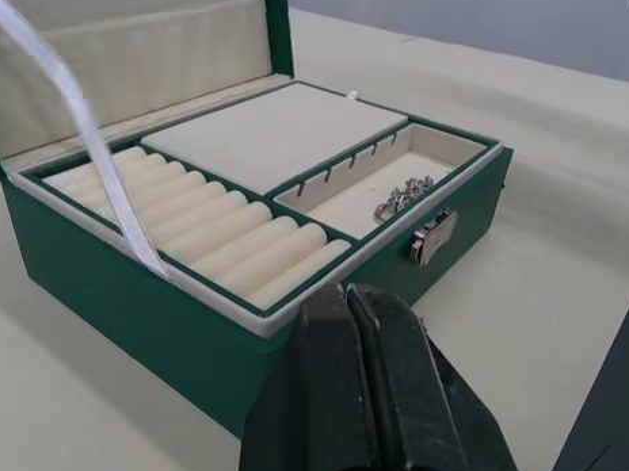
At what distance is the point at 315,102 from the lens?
1.170ft

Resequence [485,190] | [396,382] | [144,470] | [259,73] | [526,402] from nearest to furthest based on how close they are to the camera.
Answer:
[396,382] → [144,470] → [526,402] → [485,190] → [259,73]

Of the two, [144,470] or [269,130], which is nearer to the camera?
[144,470]

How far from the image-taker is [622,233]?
35.9cm

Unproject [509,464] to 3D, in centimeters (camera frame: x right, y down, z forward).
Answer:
(2.3, 2.7, 6.2)

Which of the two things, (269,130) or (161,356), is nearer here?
(161,356)

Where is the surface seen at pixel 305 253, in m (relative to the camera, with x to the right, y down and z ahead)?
(-0.004, 0.008, 0.220)

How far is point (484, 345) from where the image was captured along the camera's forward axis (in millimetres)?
261

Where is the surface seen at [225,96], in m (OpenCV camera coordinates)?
(-0.059, -0.092, 0.353)

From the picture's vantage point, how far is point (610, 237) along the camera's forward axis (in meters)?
0.354

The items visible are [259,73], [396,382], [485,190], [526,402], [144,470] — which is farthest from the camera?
[259,73]

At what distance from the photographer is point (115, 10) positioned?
0.296 m

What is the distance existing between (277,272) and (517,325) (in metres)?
0.140

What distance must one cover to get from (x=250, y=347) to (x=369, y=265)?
64 mm

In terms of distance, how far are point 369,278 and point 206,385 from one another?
0.252 ft

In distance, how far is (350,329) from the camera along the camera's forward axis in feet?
0.247

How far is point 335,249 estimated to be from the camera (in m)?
0.219

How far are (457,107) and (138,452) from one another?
452 millimetres

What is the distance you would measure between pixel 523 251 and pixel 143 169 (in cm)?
23.1

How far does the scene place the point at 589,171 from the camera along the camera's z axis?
1.433ft

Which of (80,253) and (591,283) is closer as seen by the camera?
(80,253)

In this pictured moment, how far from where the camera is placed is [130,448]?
0.652ft

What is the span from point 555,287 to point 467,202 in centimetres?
7.4
